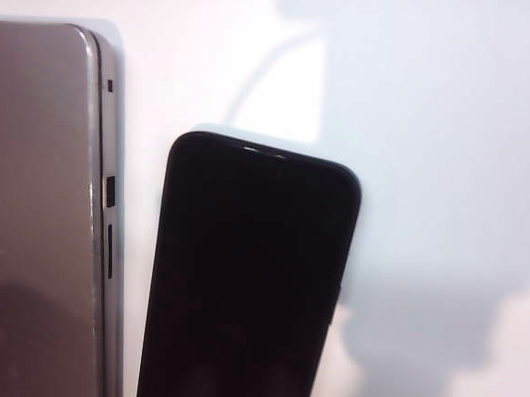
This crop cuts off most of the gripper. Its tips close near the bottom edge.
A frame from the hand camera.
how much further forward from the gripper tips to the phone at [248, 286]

Only counting the approach direction, the phone at [248, 286] is forward of the fingertip plane by 7.7 centimeters.

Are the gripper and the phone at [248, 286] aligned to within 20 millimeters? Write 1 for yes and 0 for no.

0

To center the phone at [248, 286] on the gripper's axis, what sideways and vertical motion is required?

The alignment correction needed for the phone at [248, 286] in the gripper's frame is 0.7 centimeters left and 3.7 centimeters down.

